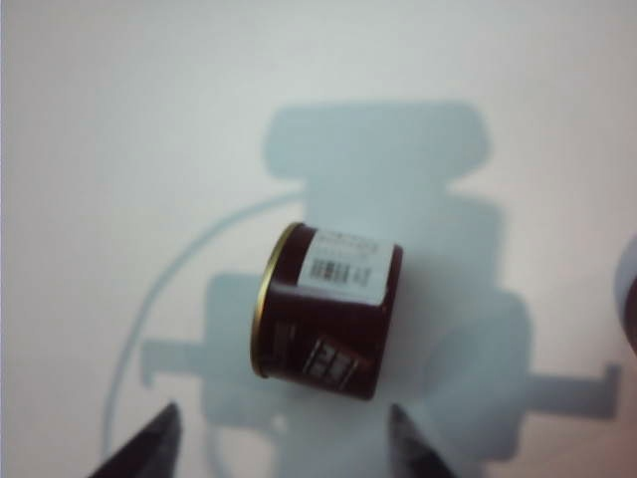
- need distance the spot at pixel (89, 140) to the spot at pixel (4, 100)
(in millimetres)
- My estimate is 51 mm.
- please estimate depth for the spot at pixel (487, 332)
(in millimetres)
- Maybe 167 mm.
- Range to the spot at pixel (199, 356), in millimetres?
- Somewhere near 192 mm.
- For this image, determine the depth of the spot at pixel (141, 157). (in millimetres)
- About 195 mm.
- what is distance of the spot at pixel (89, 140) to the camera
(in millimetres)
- It's roughly 200 mm from the lens.
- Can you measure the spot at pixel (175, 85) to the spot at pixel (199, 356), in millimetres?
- Roughly 115 mm in a straight line.
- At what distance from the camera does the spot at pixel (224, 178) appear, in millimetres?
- Roughly 187 mm from the viewpoint.
